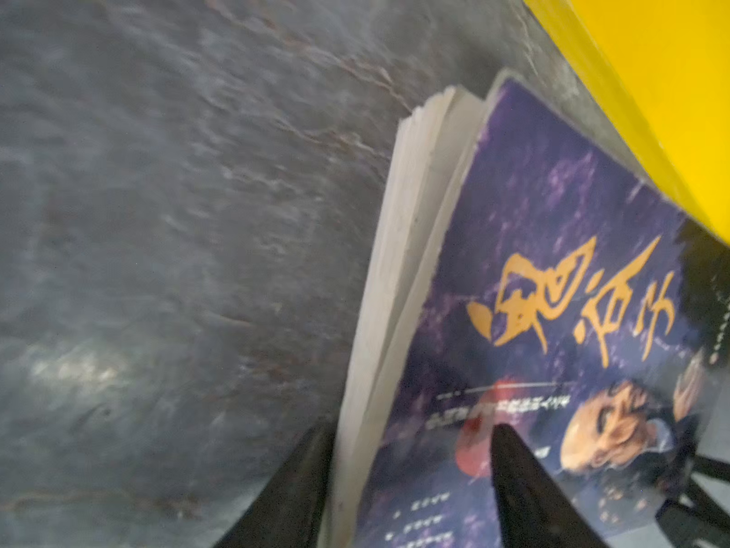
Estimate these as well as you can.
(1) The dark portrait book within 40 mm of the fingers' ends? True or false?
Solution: False
